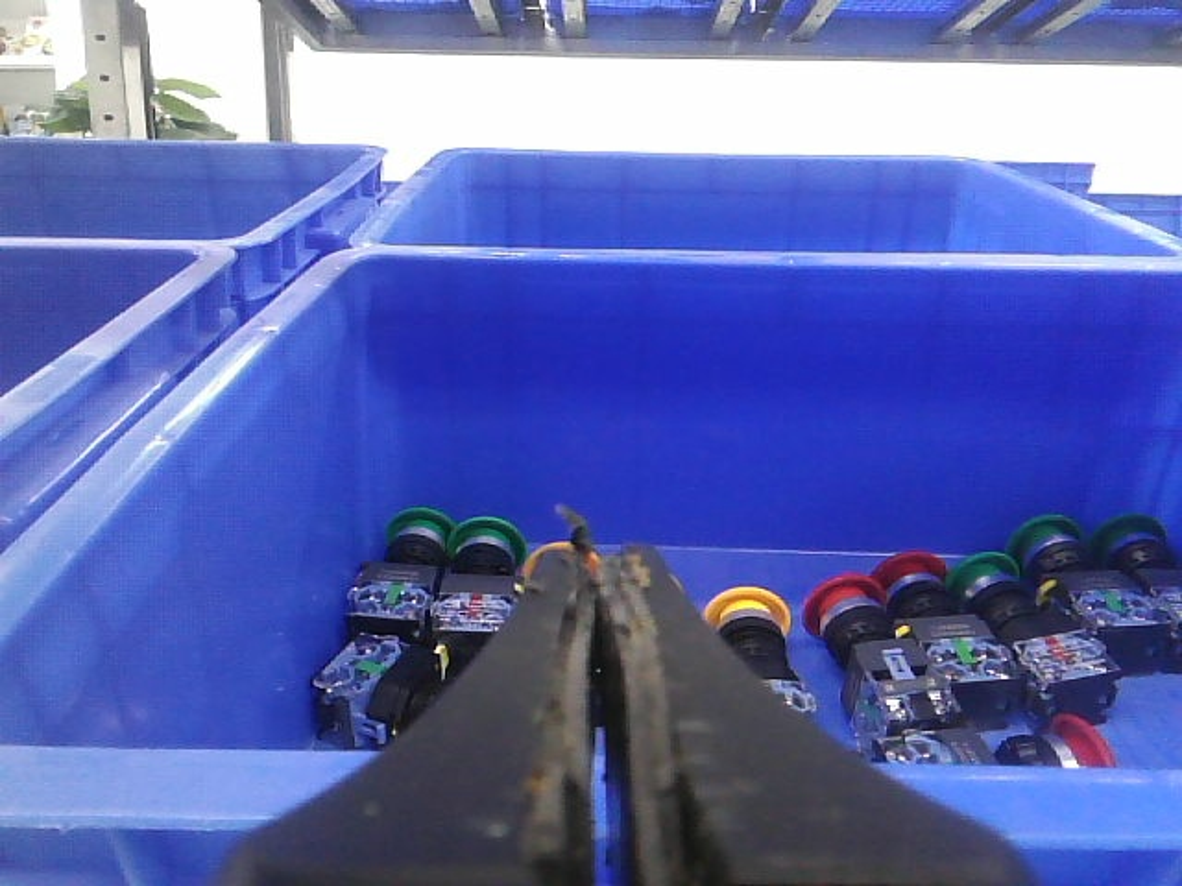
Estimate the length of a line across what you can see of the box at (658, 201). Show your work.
Real size: about 42.3 cm
Edge pixels: (391, 194), (1100, 213)
Size in pixels = sqrt((1100 - 391)^2 + (213 - 194)^2) = 709 px
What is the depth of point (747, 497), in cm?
47.2
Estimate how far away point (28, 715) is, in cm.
18.3
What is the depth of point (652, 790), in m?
0.070
